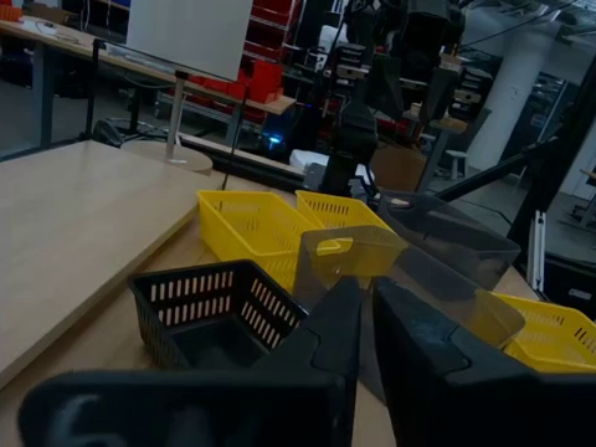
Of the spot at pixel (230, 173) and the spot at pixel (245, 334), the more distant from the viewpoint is the spot at pixel (230, 173).
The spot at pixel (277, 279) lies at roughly 44 cm from the camera.
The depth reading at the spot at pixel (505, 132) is 391 cm.
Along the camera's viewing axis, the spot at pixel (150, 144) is 72 cm out.
